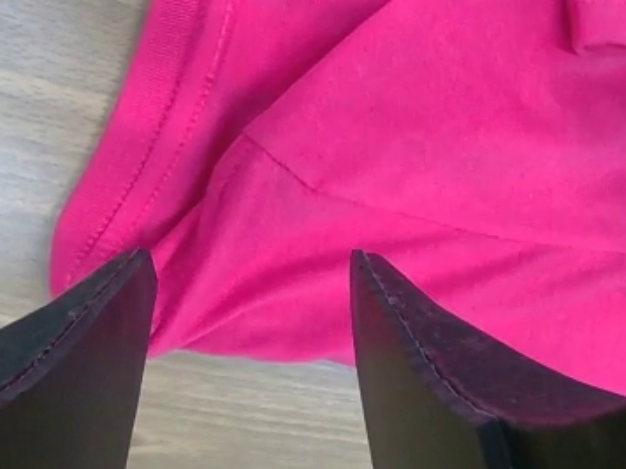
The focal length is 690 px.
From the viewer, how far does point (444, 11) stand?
0.727ft

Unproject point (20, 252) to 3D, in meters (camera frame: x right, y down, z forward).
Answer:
(-0.096, 0.006, 0.220)

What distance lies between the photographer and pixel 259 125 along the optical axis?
0.700ft

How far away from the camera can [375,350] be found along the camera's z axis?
0.11 meters

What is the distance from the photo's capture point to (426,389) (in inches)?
3.11

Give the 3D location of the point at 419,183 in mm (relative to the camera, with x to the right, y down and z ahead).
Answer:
(36, -18, 240)

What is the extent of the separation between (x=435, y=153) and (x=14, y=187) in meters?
0.14

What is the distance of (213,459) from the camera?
26.8 centimetres

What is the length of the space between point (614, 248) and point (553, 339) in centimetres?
4.3

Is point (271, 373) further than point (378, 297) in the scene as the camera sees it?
Yes

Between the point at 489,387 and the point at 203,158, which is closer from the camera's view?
the point at 489,387

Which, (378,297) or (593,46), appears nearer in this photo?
(378,297)

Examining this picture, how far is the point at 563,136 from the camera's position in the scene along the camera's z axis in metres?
0.25

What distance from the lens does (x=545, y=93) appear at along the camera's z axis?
240mm

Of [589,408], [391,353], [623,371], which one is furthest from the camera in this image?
[623,371]

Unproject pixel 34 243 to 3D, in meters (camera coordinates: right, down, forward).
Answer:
(-0.091, 0.003, 0.220)

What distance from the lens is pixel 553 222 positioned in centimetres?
25.8

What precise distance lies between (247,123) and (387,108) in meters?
0.05

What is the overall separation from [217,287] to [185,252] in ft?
0.05

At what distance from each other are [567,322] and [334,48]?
14.6 cm

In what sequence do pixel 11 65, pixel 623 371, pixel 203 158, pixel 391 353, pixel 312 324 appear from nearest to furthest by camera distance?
pixel 391 353 < pixel 11 65 < pixel 203 158 < pixel 312 324 < pixel 623 371

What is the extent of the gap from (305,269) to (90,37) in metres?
0.10

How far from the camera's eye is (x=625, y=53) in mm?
245
